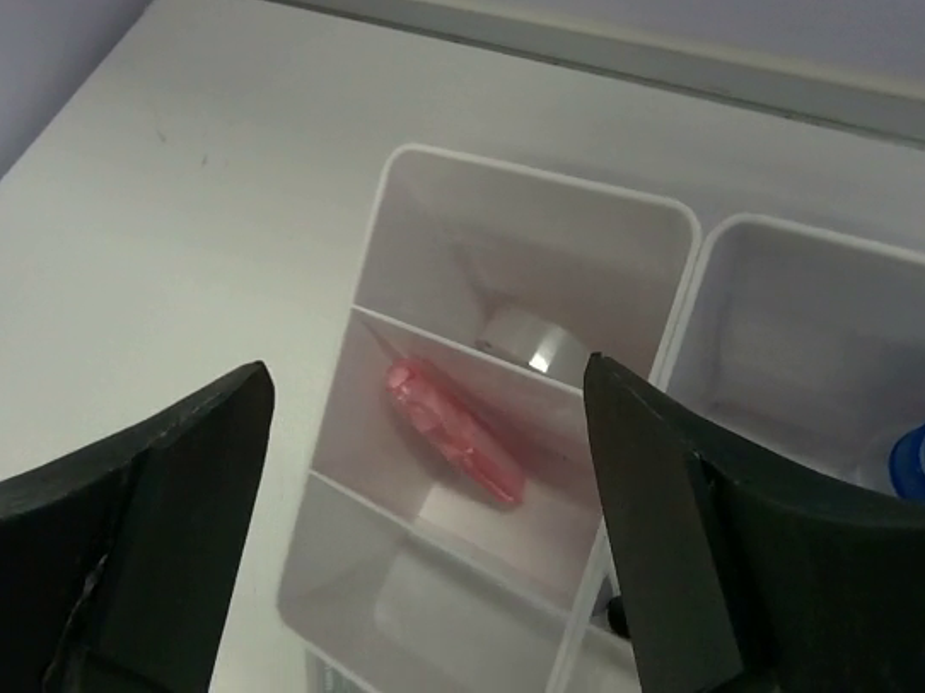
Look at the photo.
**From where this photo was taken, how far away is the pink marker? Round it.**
0.23 meters.

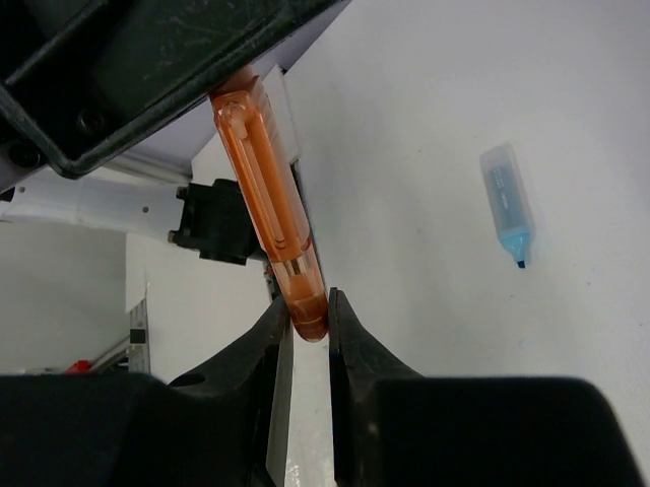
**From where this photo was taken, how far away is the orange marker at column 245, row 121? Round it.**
0.09 meters.

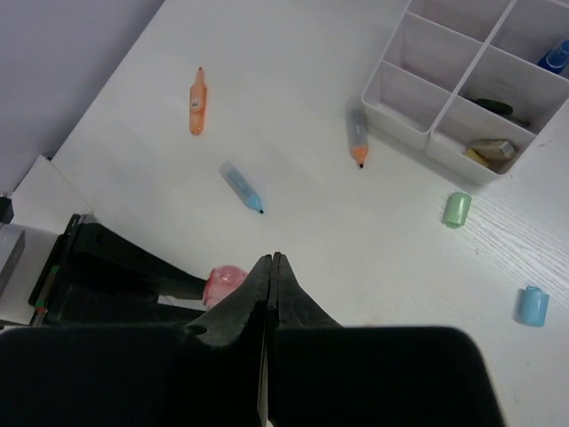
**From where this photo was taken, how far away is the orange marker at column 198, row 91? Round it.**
0.57 meters.

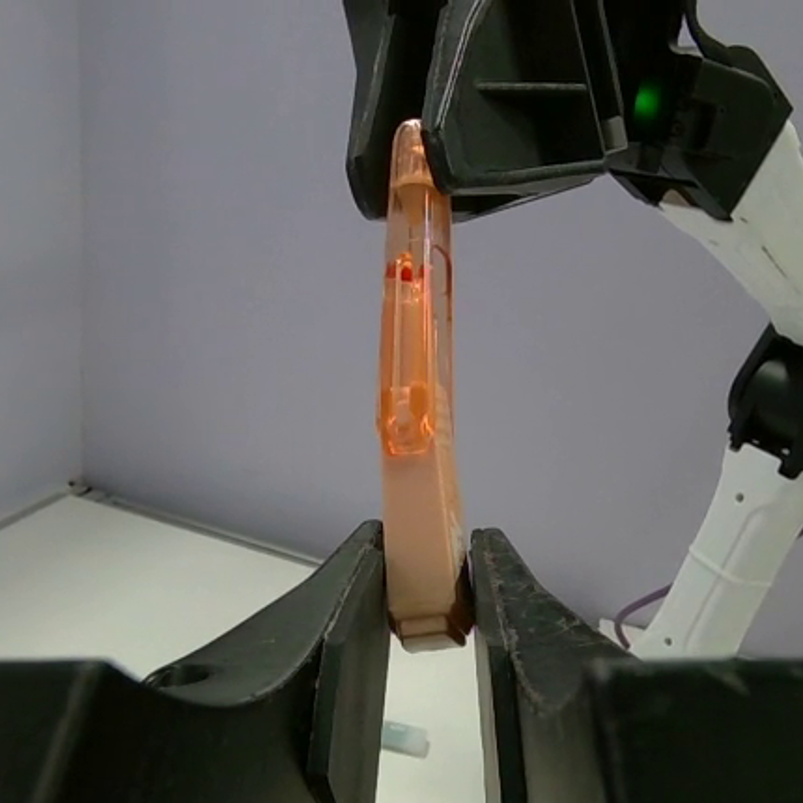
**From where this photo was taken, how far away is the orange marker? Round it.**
0.12 meters.

